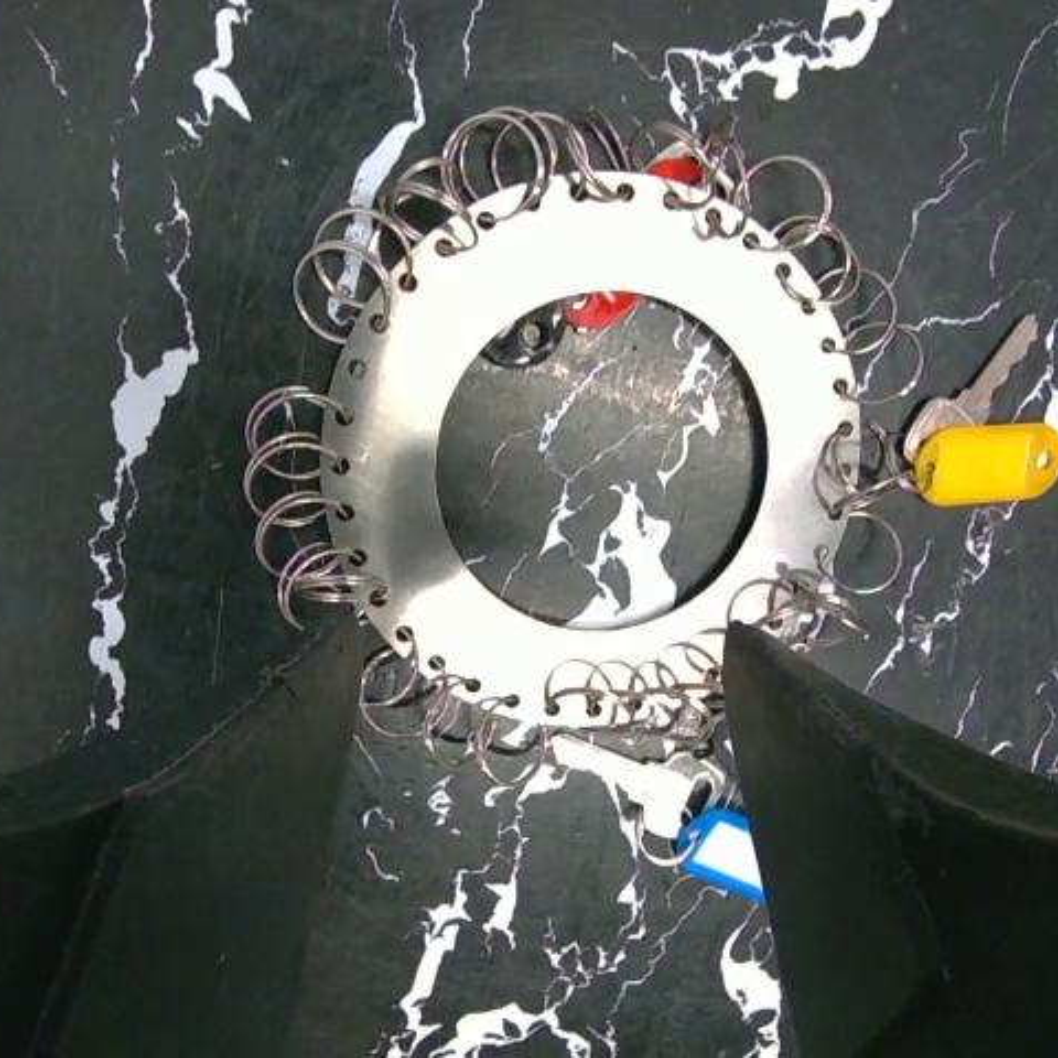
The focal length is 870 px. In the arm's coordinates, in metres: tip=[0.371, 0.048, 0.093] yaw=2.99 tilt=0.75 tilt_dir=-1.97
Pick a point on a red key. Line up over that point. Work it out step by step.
Red key: pixel (602, 309)
Going straight down, the gripper lands at: (478, 563)
Offset right in the image ≈ 0.030 m
Offset up in the image ≈ 0.063 m
Image right, in the arm's axes = (cos(yaw), sin(yaw)) = (cos(2.99), sin(2.99)) = (-0.989, 0.151)
Image up, in the arm's axes = (-sin(yaw), cos(yaw)) = (-0.151, -0.989)
Move = offset right × image right + offset up × image up = 0.030 × (-0.989, 0.151) + 0.063 × (-0.151, -0.989) = (-0.039, -0.058) m
Goal = tip + move = (0.371, 0.048) + (-0.039, -0.058) = (0.332, -0.010) m
Distance to move = √((-0.039)² + (-0.058)²) = 0.070 m
Already lined up (within 0.02 m)? 0.070 ≥ 0.02, so no
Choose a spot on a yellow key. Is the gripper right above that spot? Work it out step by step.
Yellow key: pixel (966, 463)
Going straight down, the gripper lands at: (478, 563)
Offset right in the image ≈ 0.134 m
Offset up in the image ≈ 0.025 m
Image right, in the arm's axes = (cos(yaw), sin(yaw)) = (cos(2.99), sin(2.99)) = (-0.989, 0.151)
Image up, in the arm's axes = (-sin(yaw), cos(yaw)) = (-0.151, -0.989)
Move = offset right × image right + offset up × image up = 0.134 × (-0.989, 0.151) + 0.025 × (-0.151, -0.989) = (-0.136, -0.004) m
Goal = tip + move = (0.371, 0.048) + (-0.136, -0.004) = (0.235, 0.044) m
Distance to move = √((-0.136)² + (-0.004)²) = 0.136 m
Lined up (within 0.02 m)? 0.136 ≥ 0.02, so no
